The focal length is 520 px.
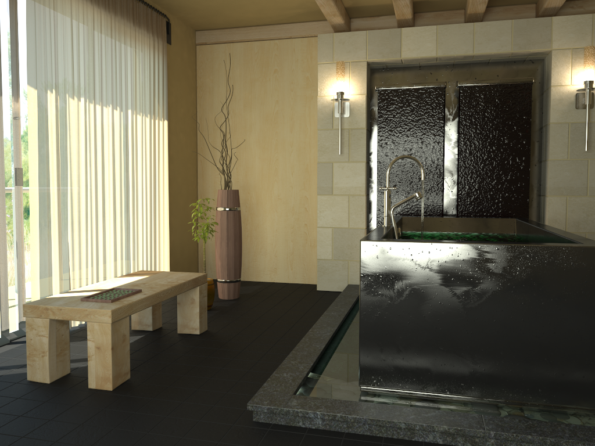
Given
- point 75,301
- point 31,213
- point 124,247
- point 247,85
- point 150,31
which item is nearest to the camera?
point 75,301

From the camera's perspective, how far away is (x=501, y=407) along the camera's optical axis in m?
2.31

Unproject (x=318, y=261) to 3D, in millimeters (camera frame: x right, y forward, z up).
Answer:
(198, 4941, -440)

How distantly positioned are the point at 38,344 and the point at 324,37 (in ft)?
11.7

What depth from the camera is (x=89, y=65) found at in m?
3.72

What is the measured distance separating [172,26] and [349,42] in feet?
5.65

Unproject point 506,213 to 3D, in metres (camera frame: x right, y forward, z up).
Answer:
(1.83, 4.51, 0.01)

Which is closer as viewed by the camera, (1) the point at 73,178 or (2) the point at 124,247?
(1) the point at 73,178

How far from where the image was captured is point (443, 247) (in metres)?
2.33

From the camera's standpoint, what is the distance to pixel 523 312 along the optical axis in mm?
2261

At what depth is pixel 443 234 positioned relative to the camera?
154 inches

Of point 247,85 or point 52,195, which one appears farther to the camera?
point 247,85

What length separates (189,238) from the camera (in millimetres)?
5412

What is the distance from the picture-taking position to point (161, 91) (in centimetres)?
471

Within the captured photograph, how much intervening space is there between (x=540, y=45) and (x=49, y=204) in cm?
404

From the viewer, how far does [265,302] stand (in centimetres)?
445

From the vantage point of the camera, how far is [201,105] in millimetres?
5506

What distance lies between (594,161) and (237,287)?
3.22m

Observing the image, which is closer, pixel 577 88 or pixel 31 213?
pixel 31 213

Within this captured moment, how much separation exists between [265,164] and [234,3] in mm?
1572

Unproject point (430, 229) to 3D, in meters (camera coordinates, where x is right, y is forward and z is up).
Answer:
(1.09, 4.20, -0.12)

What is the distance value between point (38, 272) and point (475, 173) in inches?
140

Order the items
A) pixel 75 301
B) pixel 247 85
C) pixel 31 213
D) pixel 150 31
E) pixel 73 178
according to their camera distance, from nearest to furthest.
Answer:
1. pixel 75 301
2. pixel 31 213
3. pixel 73 178
4. pixel 150 31
5. pixel 247 85
